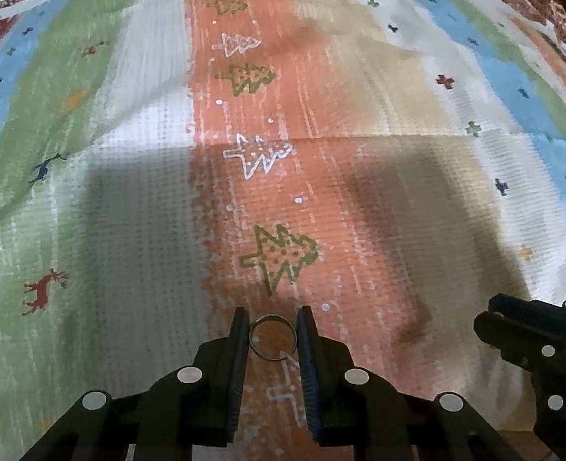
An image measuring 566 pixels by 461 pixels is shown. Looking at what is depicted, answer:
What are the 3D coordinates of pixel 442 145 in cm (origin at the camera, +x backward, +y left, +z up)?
(-21.3, -12.4, 6.6)

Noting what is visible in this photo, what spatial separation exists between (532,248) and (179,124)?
27.3 centimetres

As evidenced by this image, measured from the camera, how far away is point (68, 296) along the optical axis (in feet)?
0.456

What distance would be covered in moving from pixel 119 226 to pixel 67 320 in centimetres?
6.2

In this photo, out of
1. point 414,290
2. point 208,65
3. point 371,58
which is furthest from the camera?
point 371,58

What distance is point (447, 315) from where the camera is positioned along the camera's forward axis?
6.36 inches

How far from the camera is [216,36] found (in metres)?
0.240

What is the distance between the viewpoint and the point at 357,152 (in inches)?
7.83

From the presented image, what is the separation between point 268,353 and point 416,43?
0.337 m

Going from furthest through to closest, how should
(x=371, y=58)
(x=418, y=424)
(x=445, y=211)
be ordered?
(x=371, y=58) → (x=445, y=211) → (x=418, y=424)

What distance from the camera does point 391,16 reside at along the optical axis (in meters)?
0.302

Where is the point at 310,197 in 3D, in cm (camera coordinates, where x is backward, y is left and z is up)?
(-18.1, -1.6, 1.9)

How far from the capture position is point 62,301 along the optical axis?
137 millimetres

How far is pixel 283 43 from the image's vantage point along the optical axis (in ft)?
0.793

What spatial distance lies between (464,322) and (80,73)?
0.353 metres

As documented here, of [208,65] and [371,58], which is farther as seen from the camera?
[371,58]

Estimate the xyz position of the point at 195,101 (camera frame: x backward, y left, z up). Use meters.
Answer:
(-0.191, 0.058, 0.087)

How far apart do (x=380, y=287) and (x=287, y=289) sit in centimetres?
5.2

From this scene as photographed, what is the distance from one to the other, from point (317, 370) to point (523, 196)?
0.786 ft

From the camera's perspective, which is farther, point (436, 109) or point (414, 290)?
point (436, 109)

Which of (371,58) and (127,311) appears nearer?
(127,311)

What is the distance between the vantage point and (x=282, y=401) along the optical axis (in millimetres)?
133

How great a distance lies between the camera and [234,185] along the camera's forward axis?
0.586 ft
